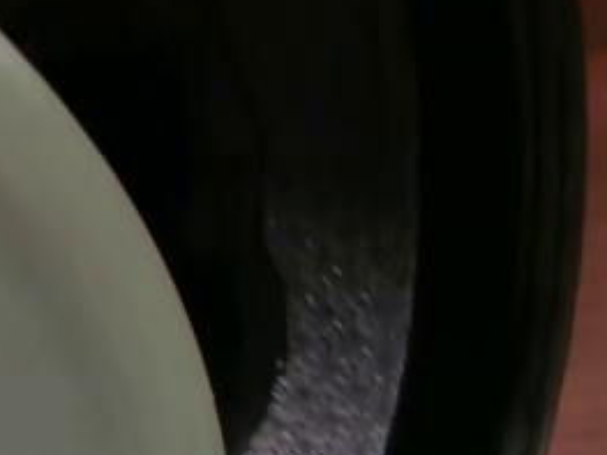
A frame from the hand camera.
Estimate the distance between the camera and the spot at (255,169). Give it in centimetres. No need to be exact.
about 12 centimetres
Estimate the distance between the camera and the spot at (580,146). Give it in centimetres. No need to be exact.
about 12 centimetres
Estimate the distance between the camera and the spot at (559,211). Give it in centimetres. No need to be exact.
about 12 centimetres
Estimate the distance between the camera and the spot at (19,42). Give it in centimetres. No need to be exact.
about 11 centimetres
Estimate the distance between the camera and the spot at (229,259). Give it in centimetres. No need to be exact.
about 12 centimetres
